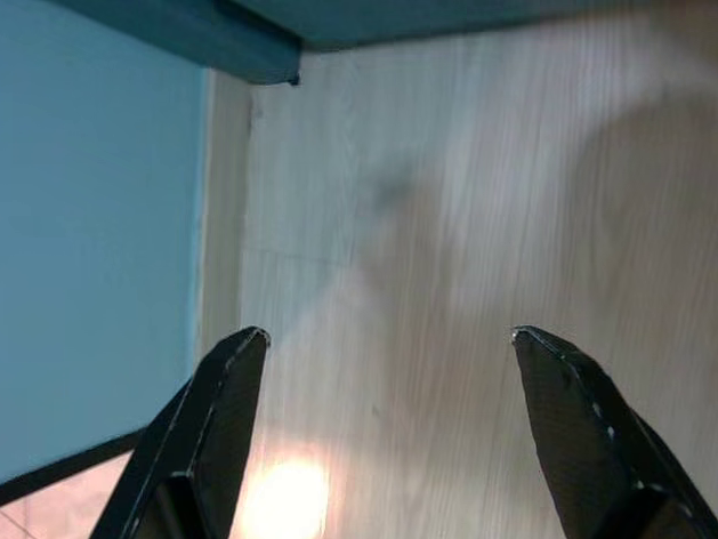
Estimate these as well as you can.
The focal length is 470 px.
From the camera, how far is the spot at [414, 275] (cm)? 49.1 cm
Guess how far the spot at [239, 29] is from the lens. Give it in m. 0.486 m
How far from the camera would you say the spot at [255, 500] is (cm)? 61.2 cm
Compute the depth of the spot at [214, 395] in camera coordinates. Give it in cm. 7.9 cm
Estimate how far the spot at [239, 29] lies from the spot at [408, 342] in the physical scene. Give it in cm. 37.5 cm
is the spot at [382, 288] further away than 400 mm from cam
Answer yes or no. yes
